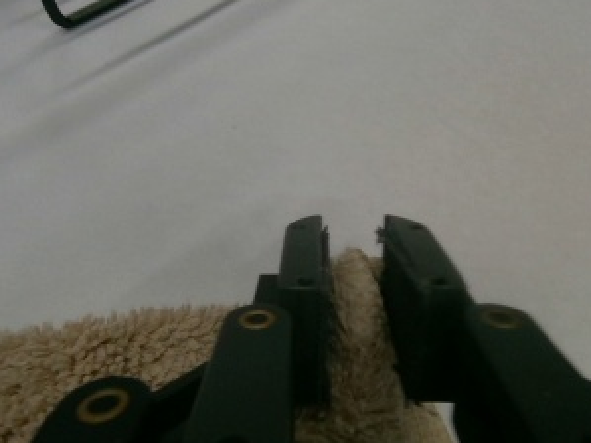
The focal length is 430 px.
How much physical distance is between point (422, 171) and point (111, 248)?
106mm

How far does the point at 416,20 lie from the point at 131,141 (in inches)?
5.20

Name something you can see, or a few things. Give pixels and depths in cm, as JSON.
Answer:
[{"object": "cloth", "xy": [38, 376], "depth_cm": 8.9}]

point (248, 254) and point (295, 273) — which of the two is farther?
point (248, 254)

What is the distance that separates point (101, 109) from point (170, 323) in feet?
0.285

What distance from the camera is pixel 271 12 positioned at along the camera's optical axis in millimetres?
181

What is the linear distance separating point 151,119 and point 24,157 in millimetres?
41

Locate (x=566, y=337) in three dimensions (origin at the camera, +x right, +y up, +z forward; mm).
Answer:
(85, -36, 131)

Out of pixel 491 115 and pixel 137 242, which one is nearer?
pixel 137 242

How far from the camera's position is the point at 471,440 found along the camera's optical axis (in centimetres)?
6.6

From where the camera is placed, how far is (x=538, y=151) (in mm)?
163

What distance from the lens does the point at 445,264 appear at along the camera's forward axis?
0.260 ft

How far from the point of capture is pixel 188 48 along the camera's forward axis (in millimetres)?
167

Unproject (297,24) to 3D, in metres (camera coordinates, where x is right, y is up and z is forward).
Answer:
(0.001, 0.082, 0.180)

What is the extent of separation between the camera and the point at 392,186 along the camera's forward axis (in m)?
0.149

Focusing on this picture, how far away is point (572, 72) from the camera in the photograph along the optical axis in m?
0.185

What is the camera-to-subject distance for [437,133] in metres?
0.162

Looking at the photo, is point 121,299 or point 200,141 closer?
point 121,299
